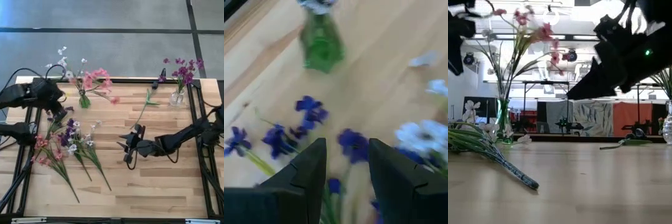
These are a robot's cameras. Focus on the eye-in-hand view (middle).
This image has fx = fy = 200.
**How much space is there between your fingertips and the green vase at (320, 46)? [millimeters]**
199

